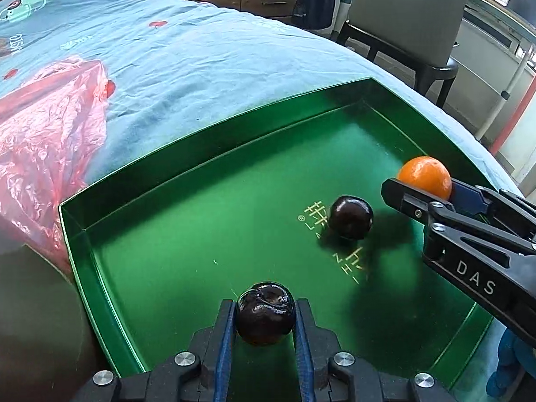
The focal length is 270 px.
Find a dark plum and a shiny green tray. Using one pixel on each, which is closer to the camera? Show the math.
Dark plum: pixel (265, 320), depth ≈ 10.4 cm
Shiny green tray: pixel (172, 222), depth ≈ 17.0 cm
Comparison: 10.4 < 17.0
Closer to the camera: dark plum
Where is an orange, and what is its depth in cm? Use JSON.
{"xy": [425, 176], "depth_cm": 15.0}
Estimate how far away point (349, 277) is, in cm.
16.2
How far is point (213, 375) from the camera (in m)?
0.071
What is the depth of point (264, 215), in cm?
17.8
